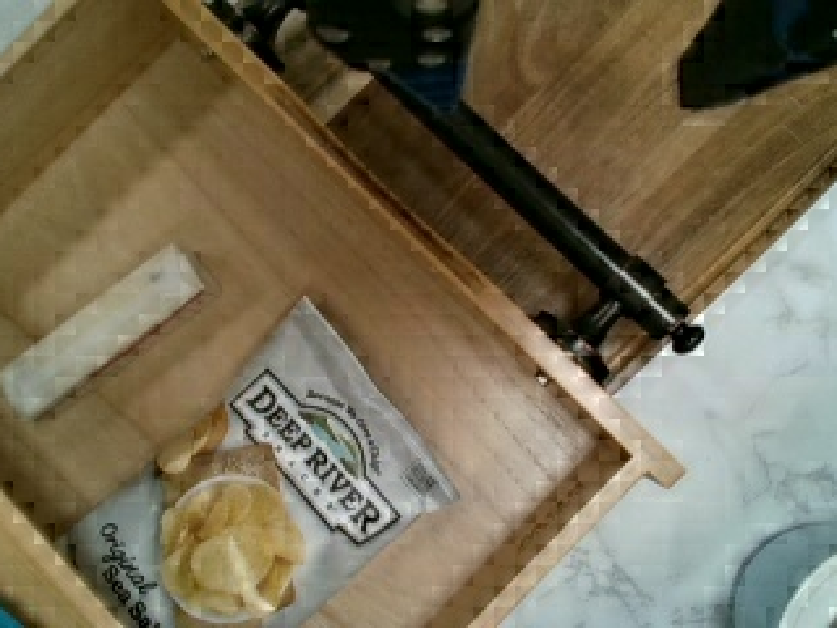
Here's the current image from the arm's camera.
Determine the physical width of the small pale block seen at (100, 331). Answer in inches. 1.1 inches
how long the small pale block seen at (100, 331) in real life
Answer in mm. 119 millimeters
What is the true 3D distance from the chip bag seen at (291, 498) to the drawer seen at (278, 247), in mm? 139 millimeters
